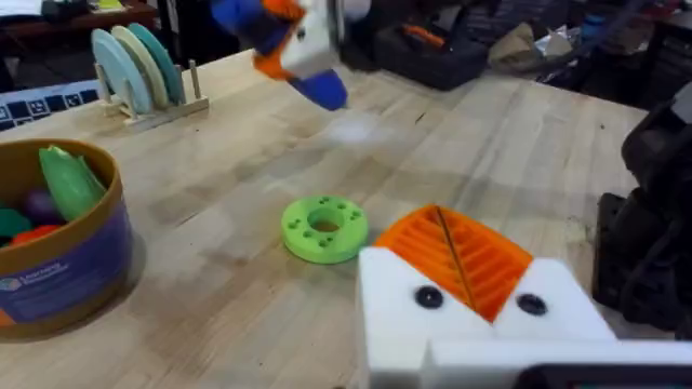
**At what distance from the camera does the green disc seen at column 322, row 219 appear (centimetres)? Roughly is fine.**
approx. 42 cm

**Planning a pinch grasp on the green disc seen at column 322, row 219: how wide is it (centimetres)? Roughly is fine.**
approx. 8 cm

